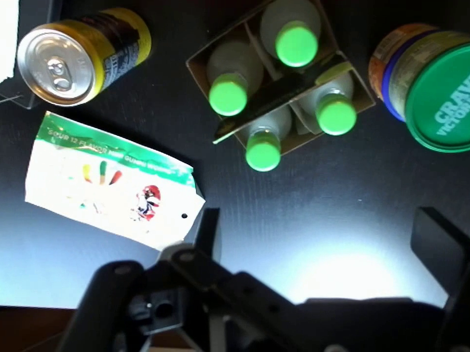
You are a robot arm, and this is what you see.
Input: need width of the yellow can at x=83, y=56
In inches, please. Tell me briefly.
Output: Something like 2.3 inches.
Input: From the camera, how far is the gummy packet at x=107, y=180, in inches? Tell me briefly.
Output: Somewhere near 17.7 inches.
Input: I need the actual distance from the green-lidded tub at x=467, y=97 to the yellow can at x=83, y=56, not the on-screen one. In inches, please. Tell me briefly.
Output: Roughly 11.3 inches.
